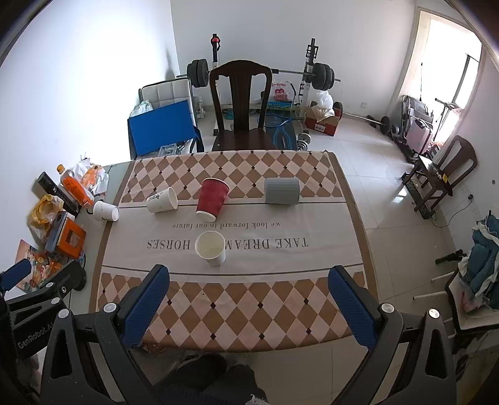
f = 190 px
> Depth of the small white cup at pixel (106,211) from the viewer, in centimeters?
The camera is 54.2cm from the small white cup at pixel (106,211).
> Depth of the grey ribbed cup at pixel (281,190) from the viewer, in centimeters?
The camera is 56.1cm from the grey ribbed cup at pixel (281,190).
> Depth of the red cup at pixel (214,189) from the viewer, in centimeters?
The camera is 56.1cm from the red cup at pixel (214,189).
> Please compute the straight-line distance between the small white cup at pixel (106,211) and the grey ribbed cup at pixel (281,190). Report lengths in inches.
About 23.6in.
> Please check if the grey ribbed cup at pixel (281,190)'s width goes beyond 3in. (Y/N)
Y
